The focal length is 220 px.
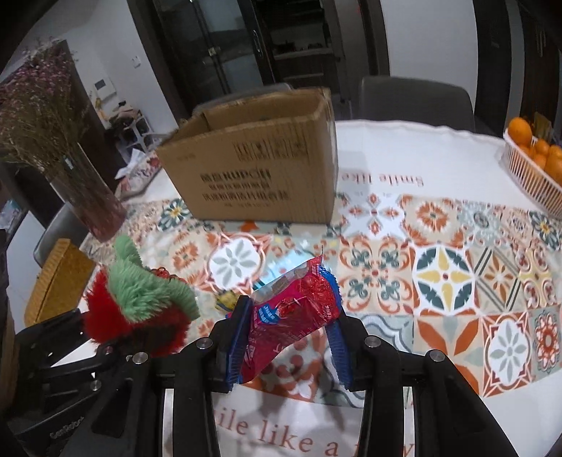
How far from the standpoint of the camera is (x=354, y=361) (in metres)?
0.066

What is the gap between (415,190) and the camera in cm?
30.4

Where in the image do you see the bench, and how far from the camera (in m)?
[446,275], 0.205 m

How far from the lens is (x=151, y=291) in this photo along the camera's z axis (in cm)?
9.8

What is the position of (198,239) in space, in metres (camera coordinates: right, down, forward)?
(-0.133, 0.017, 0.344)

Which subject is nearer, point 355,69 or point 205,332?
point 205,332

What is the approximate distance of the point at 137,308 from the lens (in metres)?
0.088

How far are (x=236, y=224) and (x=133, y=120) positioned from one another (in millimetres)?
1745

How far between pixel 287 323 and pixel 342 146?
420mm

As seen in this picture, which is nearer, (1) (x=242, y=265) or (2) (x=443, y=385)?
(2) (x=443, y=385)

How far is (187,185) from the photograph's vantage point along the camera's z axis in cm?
30.2

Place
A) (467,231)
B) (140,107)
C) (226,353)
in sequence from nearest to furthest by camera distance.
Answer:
(226,353) < (467,231) < (140,107)

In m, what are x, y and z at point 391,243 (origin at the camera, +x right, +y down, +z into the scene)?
(0.139, 0.017, 0.254)

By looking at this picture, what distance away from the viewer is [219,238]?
333mm

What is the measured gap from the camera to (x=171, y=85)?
1.301 meters

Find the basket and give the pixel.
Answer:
(536, 181)

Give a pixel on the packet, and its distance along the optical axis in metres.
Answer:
(294, 311), 0.094 metres

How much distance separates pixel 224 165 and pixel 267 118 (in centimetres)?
14.0

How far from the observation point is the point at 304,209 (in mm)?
282

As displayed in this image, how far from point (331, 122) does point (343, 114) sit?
1428 mm
